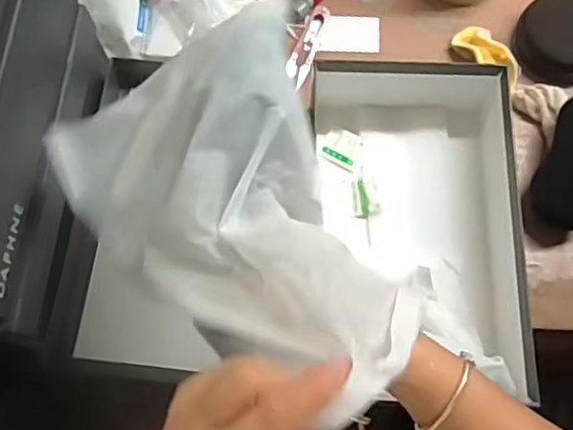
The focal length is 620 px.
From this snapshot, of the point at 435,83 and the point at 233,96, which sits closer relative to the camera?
the point at 233,96

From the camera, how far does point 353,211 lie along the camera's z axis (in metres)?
0.600

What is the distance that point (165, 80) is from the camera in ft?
1.427

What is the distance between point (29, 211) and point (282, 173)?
9.14 inches

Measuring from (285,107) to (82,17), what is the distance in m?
0.288

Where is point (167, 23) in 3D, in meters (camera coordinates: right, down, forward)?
(-0.122, -0.198, 0.639)

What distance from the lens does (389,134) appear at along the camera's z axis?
2.019 feet

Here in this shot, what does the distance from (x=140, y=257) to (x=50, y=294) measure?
18.5 cm

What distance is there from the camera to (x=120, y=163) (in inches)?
17.01

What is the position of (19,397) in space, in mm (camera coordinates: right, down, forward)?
(-564, 385, 1312)

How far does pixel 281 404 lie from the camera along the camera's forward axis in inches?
10.34

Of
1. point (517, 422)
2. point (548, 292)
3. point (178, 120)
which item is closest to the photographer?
point (517, 422)

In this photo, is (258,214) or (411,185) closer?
(258,214)

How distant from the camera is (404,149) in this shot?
0.611m

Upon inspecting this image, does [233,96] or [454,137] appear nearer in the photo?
[233,96]

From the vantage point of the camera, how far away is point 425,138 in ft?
2.012

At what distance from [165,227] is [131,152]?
79 mm

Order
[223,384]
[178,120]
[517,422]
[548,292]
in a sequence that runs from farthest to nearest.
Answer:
[548,292], [178,120], [517,422], [223,384]

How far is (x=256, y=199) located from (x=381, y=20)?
365mm

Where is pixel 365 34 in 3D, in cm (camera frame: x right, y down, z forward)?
(8.4, -19.3, 65.9)

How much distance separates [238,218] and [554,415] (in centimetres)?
113.5

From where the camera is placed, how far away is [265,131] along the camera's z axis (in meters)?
0.375

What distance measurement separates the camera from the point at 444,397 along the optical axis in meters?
0.347
